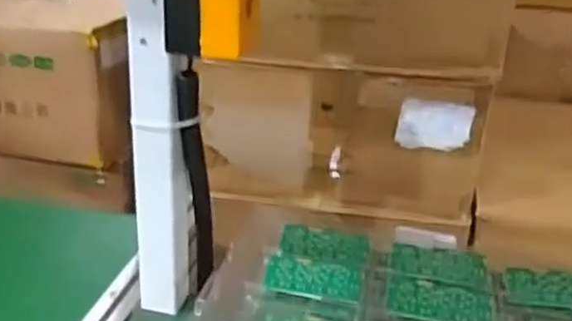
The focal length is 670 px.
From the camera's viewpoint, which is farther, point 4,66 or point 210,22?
point 4,66

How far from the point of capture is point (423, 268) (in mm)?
695

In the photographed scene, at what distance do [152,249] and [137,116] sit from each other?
0.446 feet

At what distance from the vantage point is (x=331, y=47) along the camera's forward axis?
1.059 metres

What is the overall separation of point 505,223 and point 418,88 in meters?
0.283

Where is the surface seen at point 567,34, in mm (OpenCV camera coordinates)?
(636, -286, 1578)

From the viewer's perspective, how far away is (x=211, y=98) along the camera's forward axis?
1.127 meters

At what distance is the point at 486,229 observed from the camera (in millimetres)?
1176

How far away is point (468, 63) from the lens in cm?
106.0

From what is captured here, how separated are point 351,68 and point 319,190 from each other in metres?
0.229

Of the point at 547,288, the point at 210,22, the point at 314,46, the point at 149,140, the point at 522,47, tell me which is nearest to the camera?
the point at 210,22

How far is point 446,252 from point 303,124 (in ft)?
1.532

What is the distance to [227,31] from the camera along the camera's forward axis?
1.747 ft

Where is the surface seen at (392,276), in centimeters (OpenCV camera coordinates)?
(10.3, 11.3, 66.7)

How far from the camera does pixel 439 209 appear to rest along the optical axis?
45.81 inches

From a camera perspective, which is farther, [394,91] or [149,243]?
[394,91]

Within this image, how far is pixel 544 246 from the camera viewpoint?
1.147 m

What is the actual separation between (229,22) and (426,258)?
0.334 meters

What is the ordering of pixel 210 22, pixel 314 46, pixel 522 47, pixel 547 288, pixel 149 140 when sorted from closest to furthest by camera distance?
pixel 210 22 < pixel 149 140 < pixel 547 288 < pixel 314 46 < pixel 522 47

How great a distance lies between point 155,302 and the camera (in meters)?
0.665

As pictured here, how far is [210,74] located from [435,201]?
434 millimetres

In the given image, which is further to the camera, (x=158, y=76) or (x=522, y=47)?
(x=522, y=47)

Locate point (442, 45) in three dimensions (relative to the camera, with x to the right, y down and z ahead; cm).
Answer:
(23.9, -17.7, 105.3)
